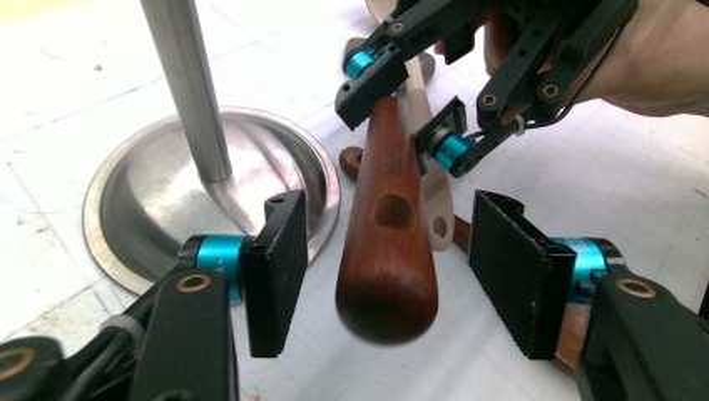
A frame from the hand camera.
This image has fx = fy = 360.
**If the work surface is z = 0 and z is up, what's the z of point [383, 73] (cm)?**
about 8.5 centimeters

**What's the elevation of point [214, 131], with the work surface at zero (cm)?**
about 5.6 centimeters

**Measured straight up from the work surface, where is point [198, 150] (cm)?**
about 4.4 centimeters

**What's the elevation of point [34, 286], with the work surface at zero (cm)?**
about 0.0 centimeters

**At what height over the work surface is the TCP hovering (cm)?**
about 9.7 centimeters

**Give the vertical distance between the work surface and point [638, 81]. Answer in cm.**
about 10.1 centimeters

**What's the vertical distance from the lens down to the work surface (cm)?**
about 19.3 centimeters

